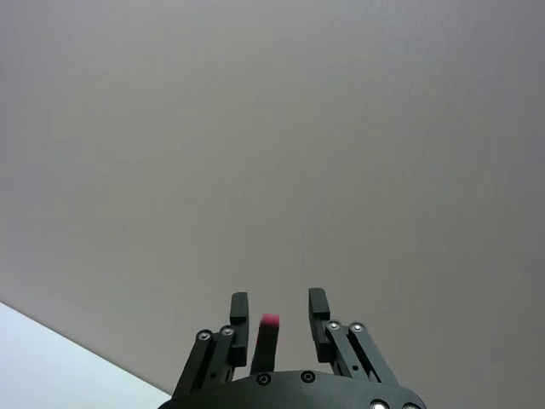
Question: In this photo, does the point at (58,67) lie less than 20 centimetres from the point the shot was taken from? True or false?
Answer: False

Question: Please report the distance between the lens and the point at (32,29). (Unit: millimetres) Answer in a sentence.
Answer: Looking through the camera, the point at (32,29) is about 453 millimetres away.

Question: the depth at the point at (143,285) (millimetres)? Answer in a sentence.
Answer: From the lens, the point at (143,285) is about 379 millimetres away.

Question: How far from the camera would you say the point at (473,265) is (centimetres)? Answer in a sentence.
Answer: The distance between the lens and the point at (473,265) is 25.4 centimetres.

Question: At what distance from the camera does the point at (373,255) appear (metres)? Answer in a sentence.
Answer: In camera coordinates, the point at (373,255) has a depth of 0.283 metres.

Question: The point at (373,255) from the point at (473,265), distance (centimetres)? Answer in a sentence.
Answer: A straight line from the point at (373,255) to the point at (473,265) would be 7.4 centimetres long.

